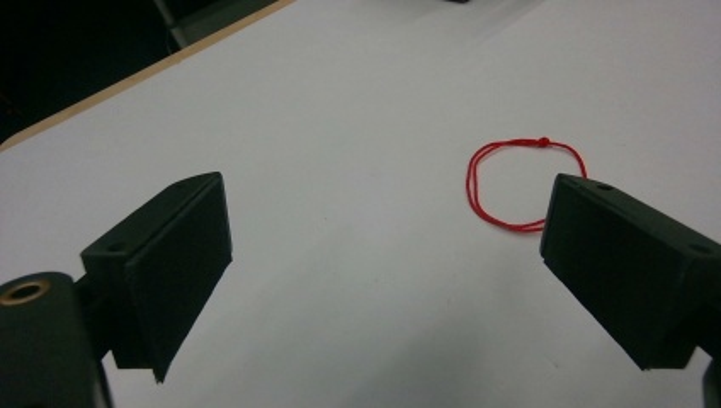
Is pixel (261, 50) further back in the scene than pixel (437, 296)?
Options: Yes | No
Yes

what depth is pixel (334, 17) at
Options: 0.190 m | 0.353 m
0.353 m

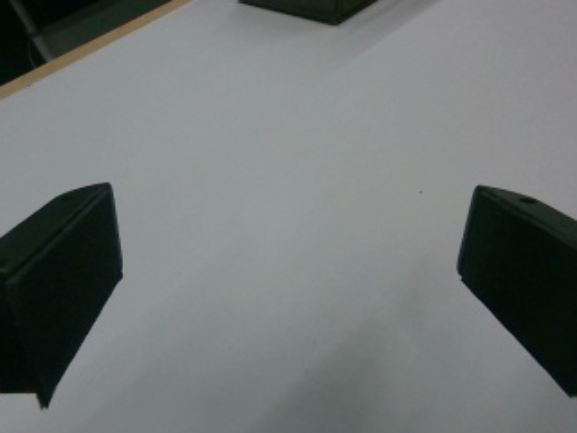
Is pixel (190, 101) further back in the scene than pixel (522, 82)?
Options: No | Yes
Yes

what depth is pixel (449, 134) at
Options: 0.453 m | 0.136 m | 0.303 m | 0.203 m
0.203 m

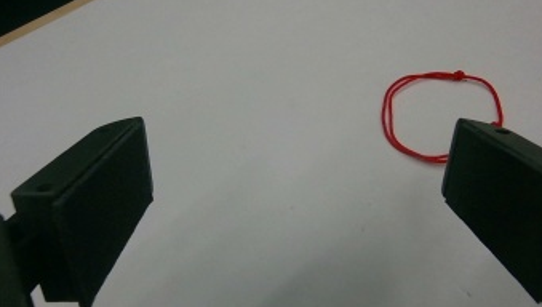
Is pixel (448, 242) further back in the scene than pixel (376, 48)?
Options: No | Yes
No

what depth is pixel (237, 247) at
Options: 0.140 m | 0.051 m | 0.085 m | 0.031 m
0.140 m

